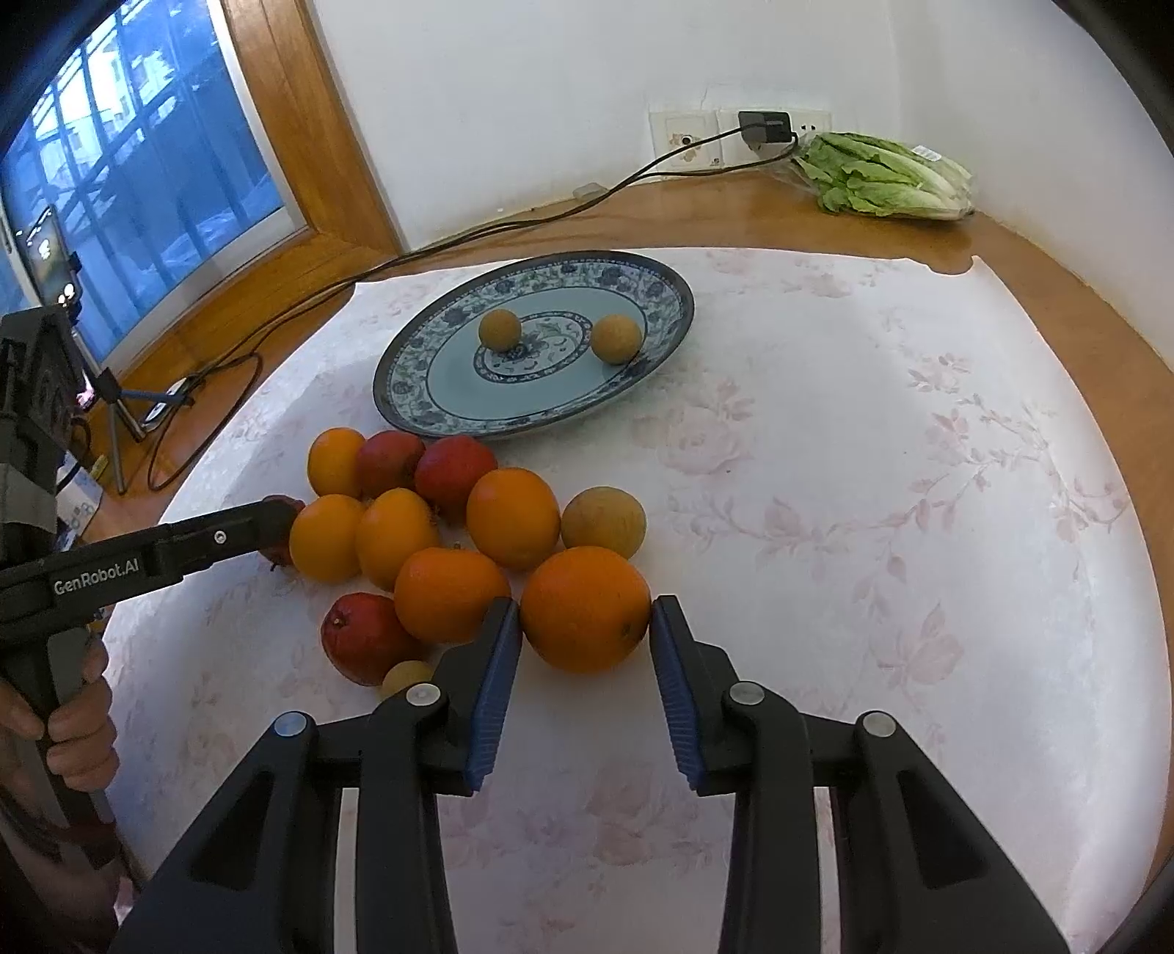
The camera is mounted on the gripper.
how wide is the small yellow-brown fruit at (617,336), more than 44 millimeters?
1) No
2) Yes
1
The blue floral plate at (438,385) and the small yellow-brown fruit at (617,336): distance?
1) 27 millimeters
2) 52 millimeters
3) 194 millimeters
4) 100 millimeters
4
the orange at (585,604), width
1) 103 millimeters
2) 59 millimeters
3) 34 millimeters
3
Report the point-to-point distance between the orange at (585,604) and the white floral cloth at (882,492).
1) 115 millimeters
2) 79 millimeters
1
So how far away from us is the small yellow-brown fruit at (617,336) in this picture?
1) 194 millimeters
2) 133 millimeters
1
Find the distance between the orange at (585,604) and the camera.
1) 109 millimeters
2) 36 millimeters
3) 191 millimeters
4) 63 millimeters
1
